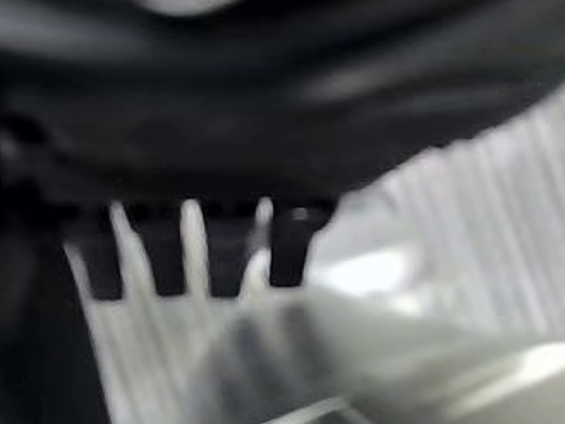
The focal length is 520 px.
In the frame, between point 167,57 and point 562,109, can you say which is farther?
point 562,109

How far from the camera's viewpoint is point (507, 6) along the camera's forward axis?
0.050m

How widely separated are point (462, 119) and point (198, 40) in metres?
0.031

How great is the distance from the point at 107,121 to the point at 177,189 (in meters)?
0.017

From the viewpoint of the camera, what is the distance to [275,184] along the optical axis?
72 mm

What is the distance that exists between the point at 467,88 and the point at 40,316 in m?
0.057

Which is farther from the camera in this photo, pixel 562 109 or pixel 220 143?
pixel 562 109

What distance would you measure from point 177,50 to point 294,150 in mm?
19

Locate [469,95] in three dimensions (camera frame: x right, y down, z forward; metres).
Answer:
(0.019, -0.011, 0.059)

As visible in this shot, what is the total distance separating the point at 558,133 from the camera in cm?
63.2

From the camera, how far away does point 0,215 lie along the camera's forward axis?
0.062 m

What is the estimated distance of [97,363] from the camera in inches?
3.18

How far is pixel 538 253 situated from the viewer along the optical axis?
0.622 m

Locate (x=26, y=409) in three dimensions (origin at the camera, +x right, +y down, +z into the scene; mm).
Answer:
(-34, 26, 63)

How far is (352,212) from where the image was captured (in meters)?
0.615

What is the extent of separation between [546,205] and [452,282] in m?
0.129

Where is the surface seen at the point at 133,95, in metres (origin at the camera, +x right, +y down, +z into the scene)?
(-0.015, -0.011, 0.053)

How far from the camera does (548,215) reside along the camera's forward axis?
0.625 meters

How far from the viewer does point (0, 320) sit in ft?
0.195
